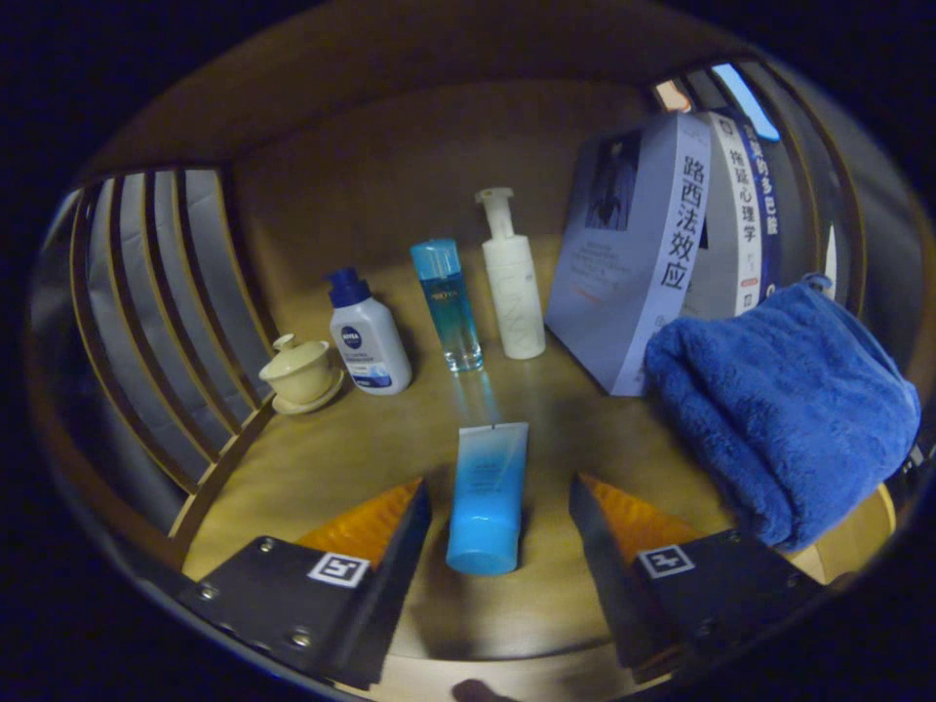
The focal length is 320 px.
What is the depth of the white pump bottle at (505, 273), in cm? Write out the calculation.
True size ~ 4.3 cm
Opposite edges: (488, 277), (535, 268)
Apparent size = sqrt((535 - 488)**2 + (277 - 268)**2) = 48 px
Distance from the camera = focal length * true size / apparent size = 320 * 4.3 / 48 = 28.7 cm
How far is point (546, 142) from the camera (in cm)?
25.5
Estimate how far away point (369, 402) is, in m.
0.29
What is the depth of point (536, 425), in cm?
22.1
